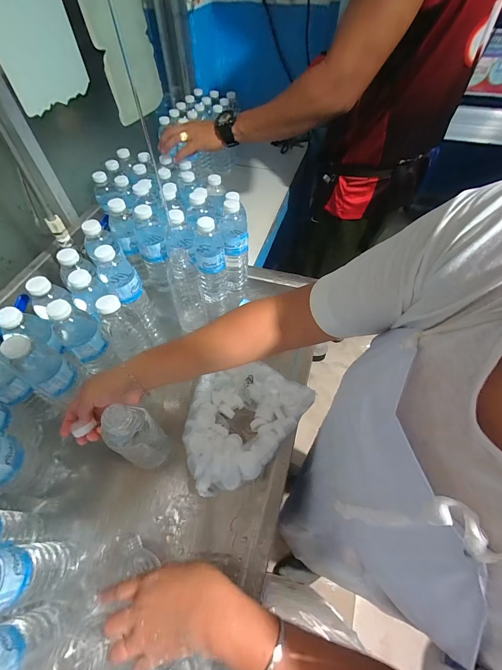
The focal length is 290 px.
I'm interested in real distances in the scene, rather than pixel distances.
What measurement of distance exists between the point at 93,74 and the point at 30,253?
451 mm

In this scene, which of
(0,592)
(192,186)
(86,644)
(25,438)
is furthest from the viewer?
(192,186)

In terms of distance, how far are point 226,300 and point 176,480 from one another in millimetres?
390

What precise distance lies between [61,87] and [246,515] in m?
0.930

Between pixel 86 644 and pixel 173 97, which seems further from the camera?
pixel 173 97

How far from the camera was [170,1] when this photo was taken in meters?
0.886

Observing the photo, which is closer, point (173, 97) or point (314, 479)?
point (314, 479)

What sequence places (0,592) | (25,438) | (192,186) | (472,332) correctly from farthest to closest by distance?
(192,186)
(25,438)
(0,592)
(472,332)

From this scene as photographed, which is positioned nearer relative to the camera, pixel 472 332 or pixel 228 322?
pixel 472 332

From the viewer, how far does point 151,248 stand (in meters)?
0.589

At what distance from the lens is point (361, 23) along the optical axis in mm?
540

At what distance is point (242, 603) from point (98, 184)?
2.779 feet

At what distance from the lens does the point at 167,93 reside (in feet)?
3.374

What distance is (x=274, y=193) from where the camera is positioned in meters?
1.064

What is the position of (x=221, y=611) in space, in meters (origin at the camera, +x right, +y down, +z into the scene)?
(-0.028, 0.263, 0.275)

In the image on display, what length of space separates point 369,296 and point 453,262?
0.266ft

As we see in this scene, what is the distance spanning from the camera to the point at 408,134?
738 millimetres

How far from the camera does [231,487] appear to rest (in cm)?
46.1

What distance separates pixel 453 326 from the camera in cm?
22.9

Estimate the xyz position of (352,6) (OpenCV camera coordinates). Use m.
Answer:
(0.173, -0.559, 0.491)

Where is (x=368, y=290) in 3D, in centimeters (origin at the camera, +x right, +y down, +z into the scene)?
(11.9, -4.5, 29.2)

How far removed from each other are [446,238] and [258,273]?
524 millimetres

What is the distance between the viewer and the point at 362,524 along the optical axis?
0.263 m
